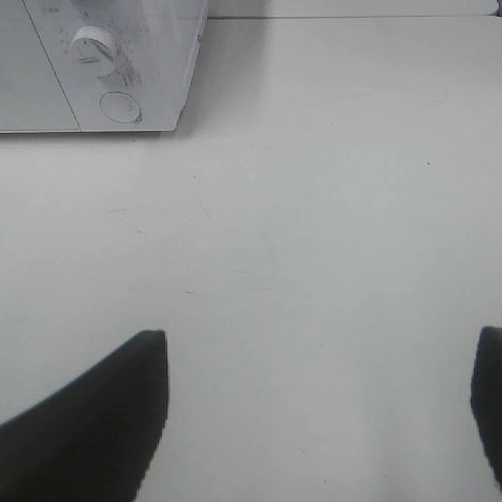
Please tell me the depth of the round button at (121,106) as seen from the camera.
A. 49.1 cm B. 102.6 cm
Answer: A
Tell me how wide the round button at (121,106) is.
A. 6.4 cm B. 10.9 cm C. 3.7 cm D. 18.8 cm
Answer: C
